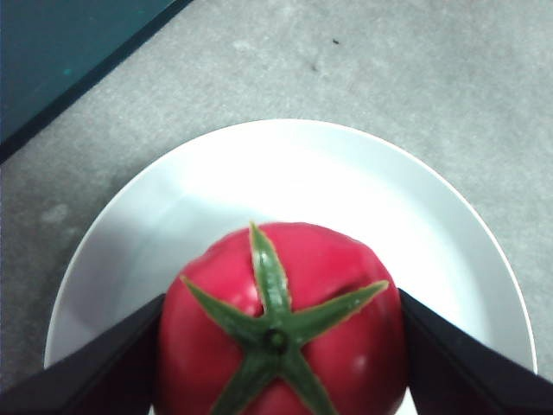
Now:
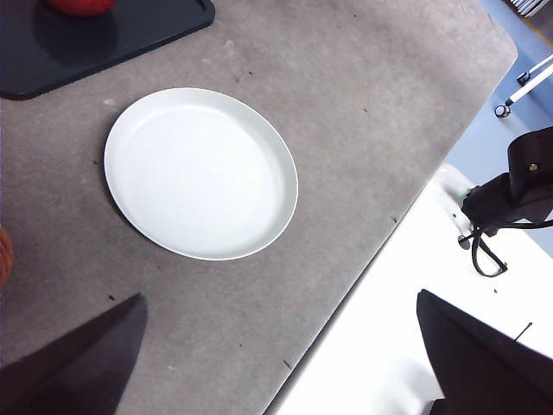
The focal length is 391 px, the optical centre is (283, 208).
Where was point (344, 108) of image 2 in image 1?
[536, 58]
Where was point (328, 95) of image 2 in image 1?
[498, 39]
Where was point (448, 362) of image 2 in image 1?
on the gripper
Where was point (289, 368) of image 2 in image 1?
out of view
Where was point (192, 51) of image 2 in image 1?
[210, 32]
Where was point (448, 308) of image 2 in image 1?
on the gripper
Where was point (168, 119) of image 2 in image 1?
[188, 216]
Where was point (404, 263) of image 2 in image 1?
out of view
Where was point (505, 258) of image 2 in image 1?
out of view
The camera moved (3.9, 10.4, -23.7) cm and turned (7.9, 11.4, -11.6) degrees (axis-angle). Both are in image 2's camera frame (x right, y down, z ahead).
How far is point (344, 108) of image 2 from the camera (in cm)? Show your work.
In image 1: (536, 58)
Lens distortion: small
Without the rotation = (536, 58) rotated by (-7.9, -11.4, 11.6) degrees = (447, 167)
Shift in x = 447 - 344 = 103 px
Pixels from centre = 447 - 283 = 164 px
Depth = (focal length · move right - pixels from centre · move ahead) / shift = (391 · 3.9 - 164 · (-23.7)) / 103 = (1524.9 - (-3886.8)) / 103 = 5411.7 / 103 = 52.5 cm
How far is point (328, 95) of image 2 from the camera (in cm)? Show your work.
In image 1: (498, 39)
Lens distortion: small
Without the rotation = (498, 39) rotated by (-7.9, -11.4, 11.6) degrees = (420, 144)
Shift in x = 420 - 328 = 92 px
Pixels from centre = 420 - 283 = 137 px
Depth = (focal length · move right - pixels from centre · move ahead) / shift = (391 · 3.9 - 137 · (-23.7)) / 92 = (1524.9 - (-3246.9)) / 92 = 4771.8 / 92 = 51.9 cm
